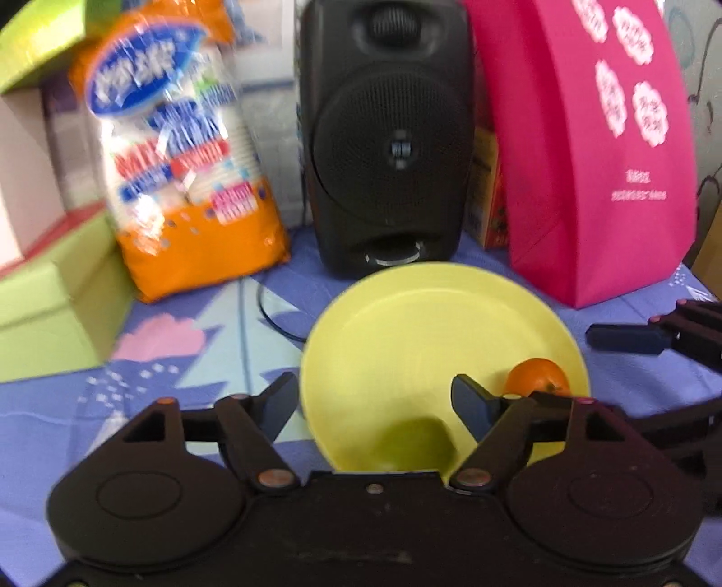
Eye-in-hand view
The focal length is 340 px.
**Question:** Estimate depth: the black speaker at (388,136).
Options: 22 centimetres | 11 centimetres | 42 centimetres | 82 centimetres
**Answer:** 22 centimetres

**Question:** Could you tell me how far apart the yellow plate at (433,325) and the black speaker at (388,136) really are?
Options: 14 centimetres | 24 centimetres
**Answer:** 14 centimetres

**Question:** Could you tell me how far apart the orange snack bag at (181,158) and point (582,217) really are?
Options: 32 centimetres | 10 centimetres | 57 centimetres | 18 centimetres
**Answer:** 32 centimetres

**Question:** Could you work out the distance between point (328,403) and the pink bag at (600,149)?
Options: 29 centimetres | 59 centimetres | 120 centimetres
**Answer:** 29 centimetres

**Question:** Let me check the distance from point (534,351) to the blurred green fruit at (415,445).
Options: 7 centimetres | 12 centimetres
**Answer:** 12 centimetres

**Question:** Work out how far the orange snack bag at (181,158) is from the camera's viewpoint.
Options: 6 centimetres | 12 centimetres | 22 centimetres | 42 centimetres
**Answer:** 22 centimetres

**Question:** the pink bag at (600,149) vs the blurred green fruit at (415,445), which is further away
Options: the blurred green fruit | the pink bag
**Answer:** the pink bag

